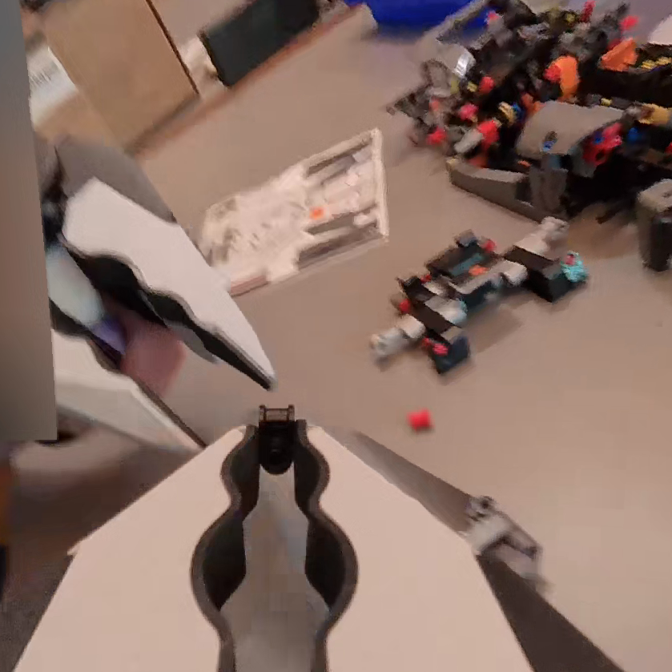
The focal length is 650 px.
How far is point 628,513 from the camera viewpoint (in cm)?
21.0

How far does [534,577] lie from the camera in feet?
0.646

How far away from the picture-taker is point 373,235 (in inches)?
16.60

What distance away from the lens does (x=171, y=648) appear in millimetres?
70

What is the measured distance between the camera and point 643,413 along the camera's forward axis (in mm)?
239

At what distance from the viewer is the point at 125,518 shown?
0.310 feet

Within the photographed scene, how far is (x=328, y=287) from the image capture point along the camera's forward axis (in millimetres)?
400

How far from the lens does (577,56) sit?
1.177ft

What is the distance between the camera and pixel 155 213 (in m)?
0.226
